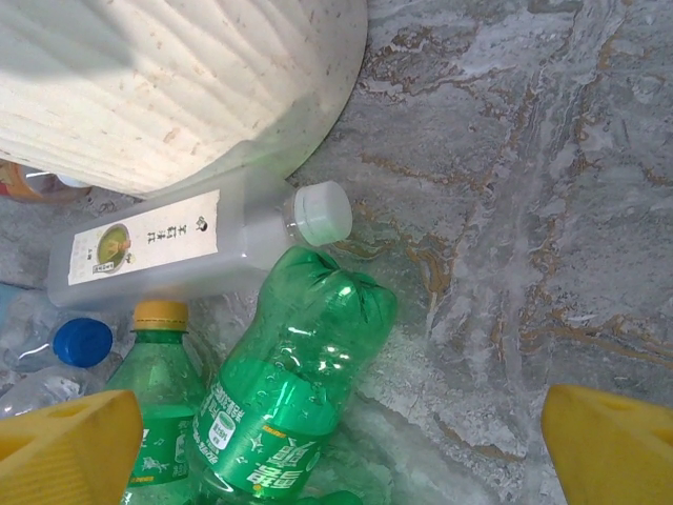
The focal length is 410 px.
[request] To guard the yellow cap at column 161, row 315 against a sideways collision with the crumpled green bottle at column 289, row 390, on which side of the yellow cap at column 161, row 315 should a bumper go, right or left?
[reply] Right.
[request] Which half of the photo should I crop off to remove the yellow cap at column 161, row 315, right or left?
[reply] Left.
[request] Hit the bare table cover at column 526, row 210 from its left side, as seen in the image: would it move toward the picture's middle?
[reply] No.
